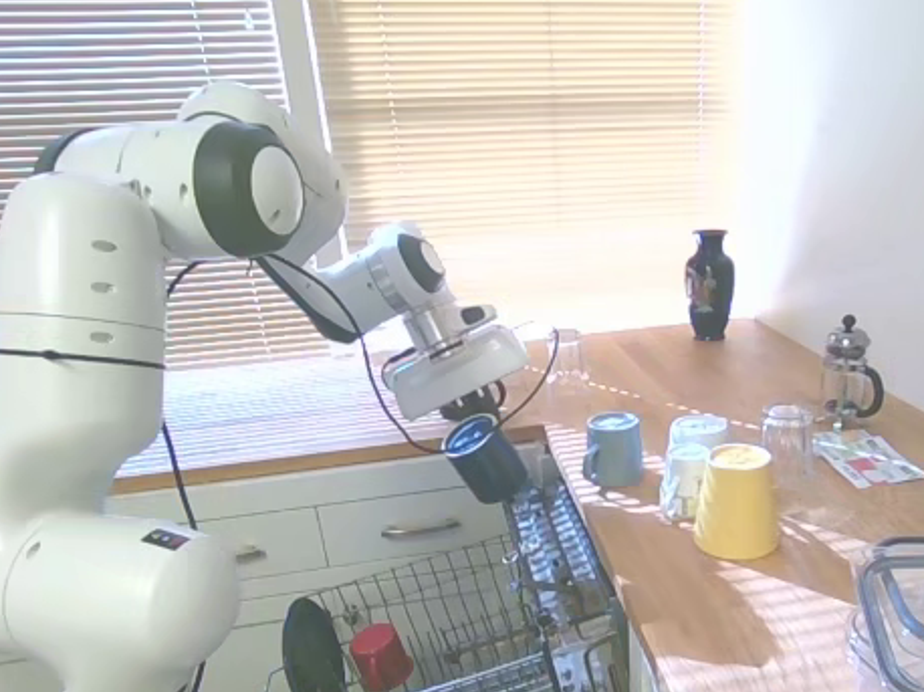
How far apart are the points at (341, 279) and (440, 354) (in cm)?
16.9
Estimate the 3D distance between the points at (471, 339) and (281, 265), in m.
0.30
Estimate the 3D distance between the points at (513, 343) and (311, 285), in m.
0.28
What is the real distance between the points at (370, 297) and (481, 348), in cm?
17.6
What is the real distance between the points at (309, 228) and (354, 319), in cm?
22.7
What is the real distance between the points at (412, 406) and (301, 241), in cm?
35.4
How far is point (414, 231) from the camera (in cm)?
108.1
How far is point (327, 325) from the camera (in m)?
1.00
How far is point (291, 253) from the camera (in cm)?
82.5
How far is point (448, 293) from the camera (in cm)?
109.6
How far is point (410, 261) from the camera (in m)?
0.98
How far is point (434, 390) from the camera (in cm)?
111.4
